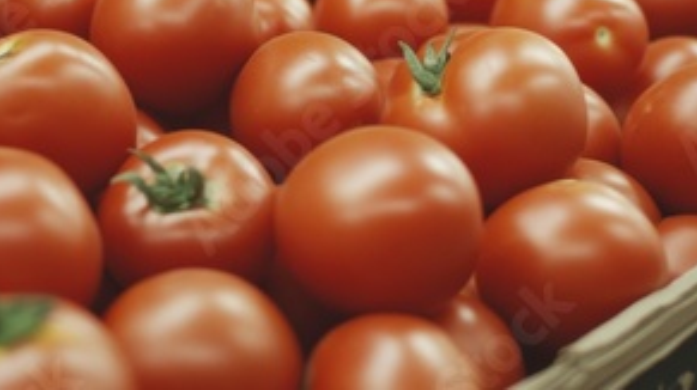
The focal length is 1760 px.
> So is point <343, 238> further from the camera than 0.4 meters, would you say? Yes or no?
Yes
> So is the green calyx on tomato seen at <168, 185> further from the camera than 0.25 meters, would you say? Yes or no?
Yes
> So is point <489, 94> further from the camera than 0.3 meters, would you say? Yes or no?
Yes
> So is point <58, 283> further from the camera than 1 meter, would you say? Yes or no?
No
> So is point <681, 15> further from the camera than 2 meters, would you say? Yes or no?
No
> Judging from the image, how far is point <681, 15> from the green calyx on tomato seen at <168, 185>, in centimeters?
37.9
